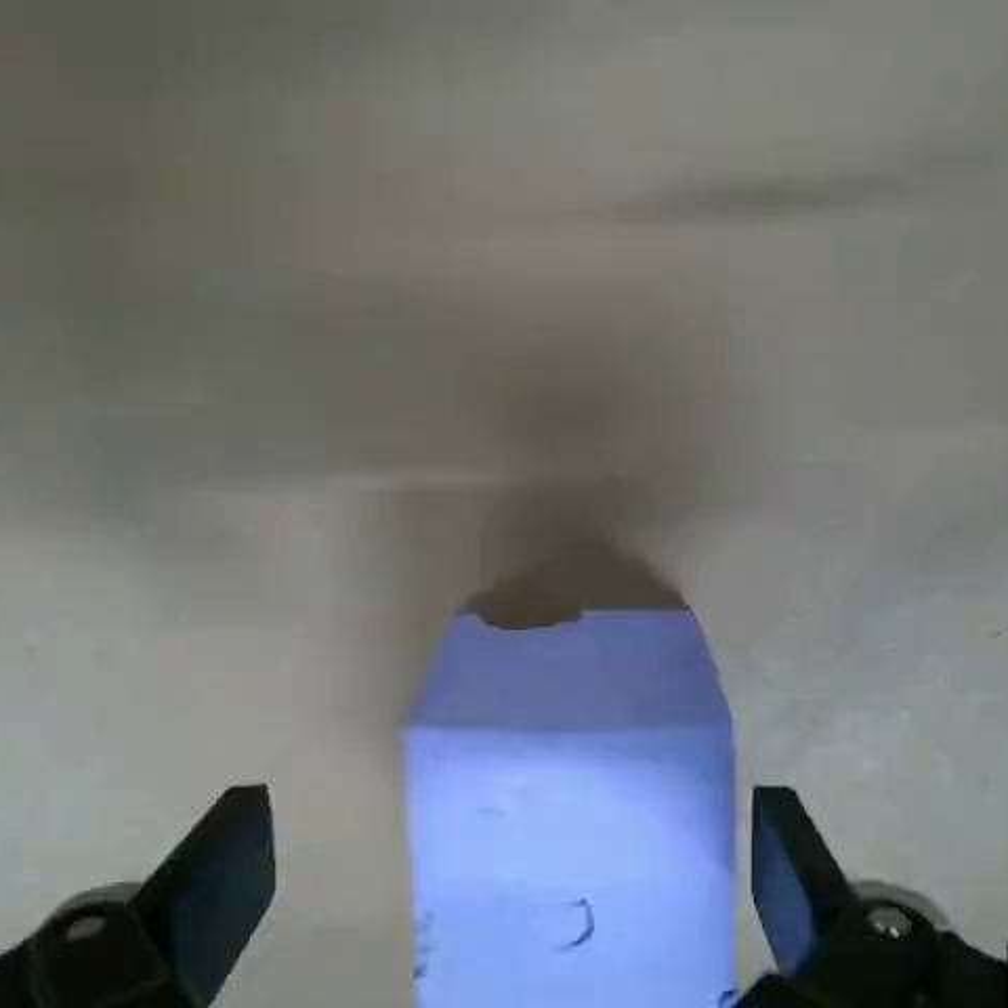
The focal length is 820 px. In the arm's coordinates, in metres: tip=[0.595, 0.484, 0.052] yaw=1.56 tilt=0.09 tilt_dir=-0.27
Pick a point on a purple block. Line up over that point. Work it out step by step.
Purple block: at (565, 801)
Going straight down, the gripper lands at: (518, 792)
Gap right in the image ≈ 0.010 m
Gap up in the image ≈ 0.009 m
Image right, in the arm's axes = (cos(yaw), sin(yaw)) = (cos(1.56), sin(1.56)) = (0.011, 1.000)
Image up, in the arm's axes = (-sin(yaw), cos(yaw)) = (-1.000, 0.011)
Move = gap right · image right + gap up · image up = 0.010 · (0.011, 1.000) + 0.009 · (-1.000, 0.011) = (-0.009, 0.010) m
Goal = tip + move = (0.595, 0.484) + (-0.009, 0.010) = (0.586, 0.494) m
Distance to move = √((-0.009)² + 0.010²) = 0.013 m
Lined up before moving (within 0.02 m)? 0.013 < 0.02, so yes
